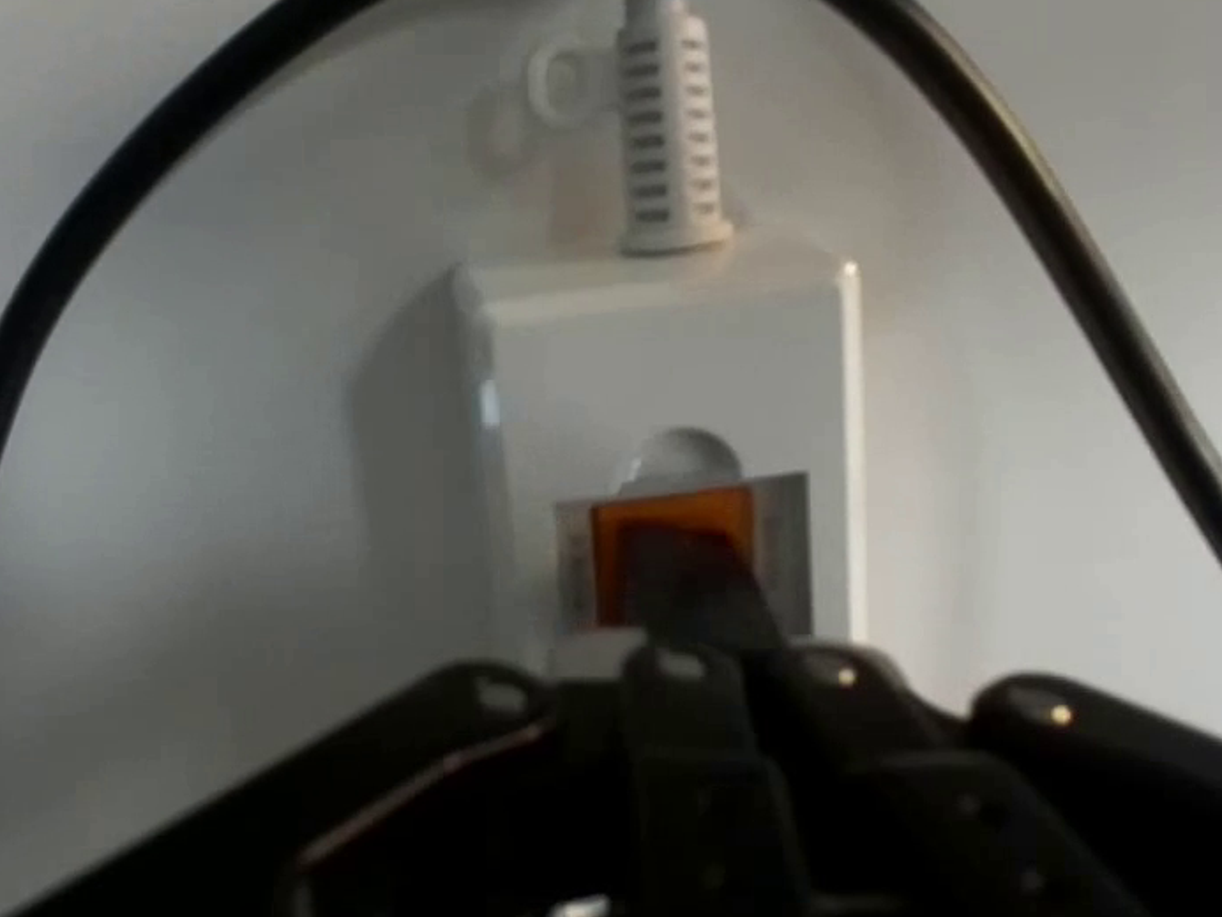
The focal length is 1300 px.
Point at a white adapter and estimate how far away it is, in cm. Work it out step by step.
Location: (659, 364)
Opposite edges: (481, 470), (859, 436)
Apparent size = √((859 − 481)² + (470 − 436)²) = 380 px
True size ≈ 4.8 cm
Depth = focal length × true size / apparent size = 1300 × 4.8 / 380 = 16.4 cm
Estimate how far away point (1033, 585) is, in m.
0.211
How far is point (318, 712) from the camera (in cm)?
21.2
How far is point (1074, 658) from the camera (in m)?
0.215
